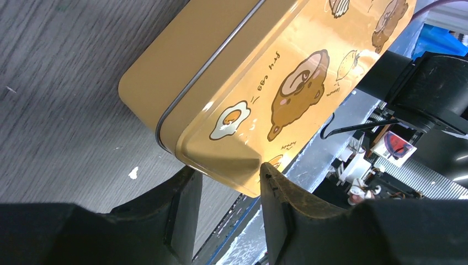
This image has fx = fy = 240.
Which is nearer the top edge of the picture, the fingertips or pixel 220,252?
the fingertips
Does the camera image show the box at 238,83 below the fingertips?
no
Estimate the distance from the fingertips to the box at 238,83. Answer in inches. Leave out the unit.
2.6
